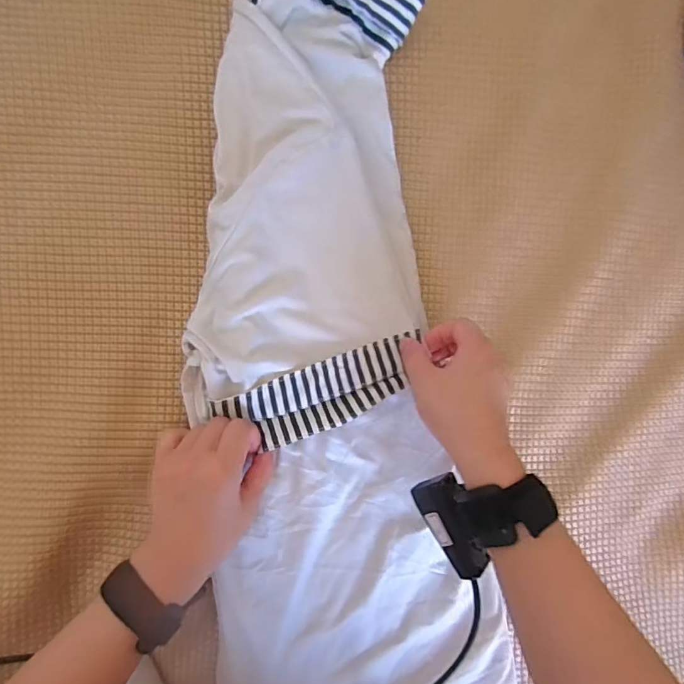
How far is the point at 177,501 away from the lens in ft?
1.109

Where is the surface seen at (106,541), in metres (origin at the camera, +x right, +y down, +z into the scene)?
(-0.192, 0.162, 0.375)

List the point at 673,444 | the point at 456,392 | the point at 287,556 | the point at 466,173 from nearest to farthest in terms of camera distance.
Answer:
the point at 456,392, the point at 287,556, the point at 466,173, the point at 673,444

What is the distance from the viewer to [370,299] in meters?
0.406

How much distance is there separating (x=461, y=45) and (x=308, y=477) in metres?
0.379

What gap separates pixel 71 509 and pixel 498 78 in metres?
0.495

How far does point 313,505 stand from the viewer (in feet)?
1.298

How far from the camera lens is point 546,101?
457mm

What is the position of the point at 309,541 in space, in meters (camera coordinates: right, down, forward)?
(-0.028, 0.163, 0.395)

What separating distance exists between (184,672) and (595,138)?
0.581 metres

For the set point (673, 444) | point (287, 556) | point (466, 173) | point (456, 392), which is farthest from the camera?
point (673, 444)

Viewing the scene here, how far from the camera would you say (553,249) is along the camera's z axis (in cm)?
46.2

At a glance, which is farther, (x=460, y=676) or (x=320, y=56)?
(x=460, y=676)

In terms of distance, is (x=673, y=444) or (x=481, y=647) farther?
(x=673, y=444)

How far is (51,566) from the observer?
0.357 meters

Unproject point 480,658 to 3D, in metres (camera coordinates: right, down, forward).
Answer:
(0.117, 0.274, 0.430)

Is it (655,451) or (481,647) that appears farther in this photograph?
(655,451)

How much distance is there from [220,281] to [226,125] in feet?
0.368

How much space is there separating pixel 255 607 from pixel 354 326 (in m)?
0.240

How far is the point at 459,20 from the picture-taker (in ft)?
1.448

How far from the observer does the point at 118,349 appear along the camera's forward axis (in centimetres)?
37.5

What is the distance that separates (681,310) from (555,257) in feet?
0.444

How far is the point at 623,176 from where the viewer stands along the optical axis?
1.554 feet
